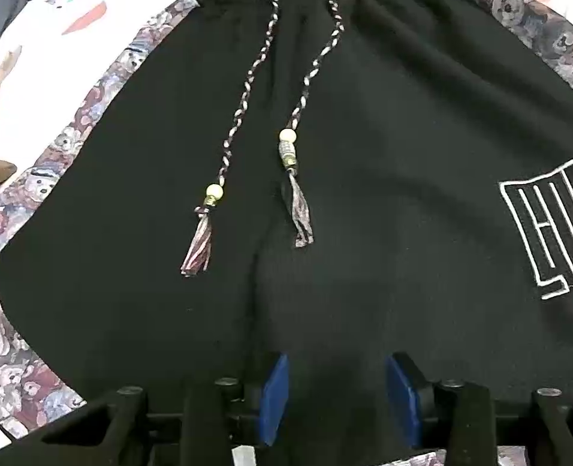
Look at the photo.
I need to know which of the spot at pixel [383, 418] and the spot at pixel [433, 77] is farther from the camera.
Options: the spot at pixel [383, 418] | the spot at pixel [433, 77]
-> the spot at pixel [433, 77]
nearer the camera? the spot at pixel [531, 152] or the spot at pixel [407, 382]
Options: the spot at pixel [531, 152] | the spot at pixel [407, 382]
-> the spot at pixel [407, 382]
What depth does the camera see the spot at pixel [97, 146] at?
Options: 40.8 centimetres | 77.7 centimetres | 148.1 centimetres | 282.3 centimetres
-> 40.8 centimetres
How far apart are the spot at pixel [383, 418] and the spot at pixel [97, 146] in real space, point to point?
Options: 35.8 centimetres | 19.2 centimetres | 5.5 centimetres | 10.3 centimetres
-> 35.8 centimetres
